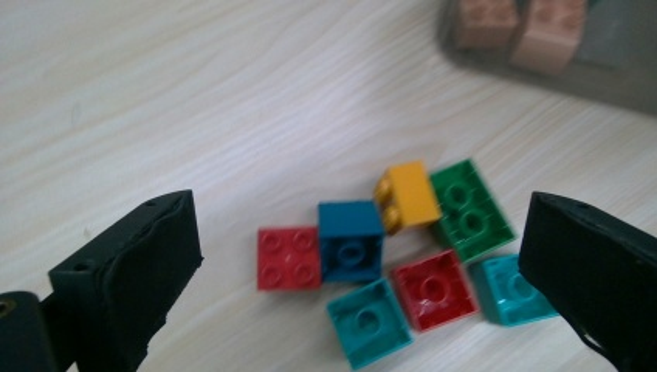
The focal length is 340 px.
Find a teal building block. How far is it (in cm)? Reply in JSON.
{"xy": [366, 313], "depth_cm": 16.2}
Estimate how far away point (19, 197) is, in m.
0.20
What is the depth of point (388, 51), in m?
0.23
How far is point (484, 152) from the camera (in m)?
0.21
